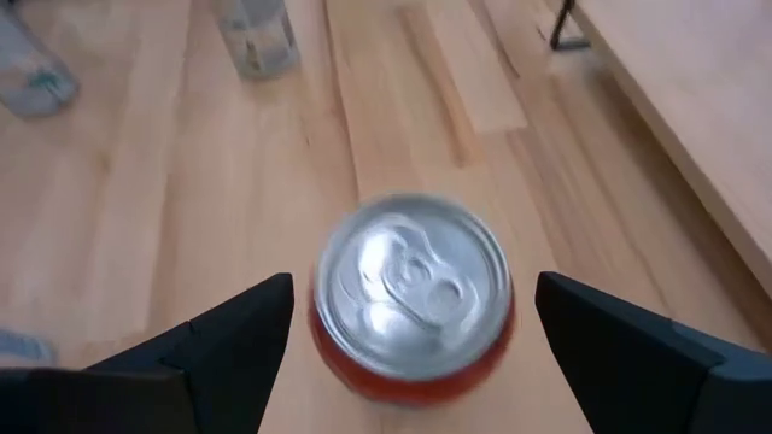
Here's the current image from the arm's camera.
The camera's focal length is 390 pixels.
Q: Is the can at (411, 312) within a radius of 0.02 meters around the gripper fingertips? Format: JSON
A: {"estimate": true}
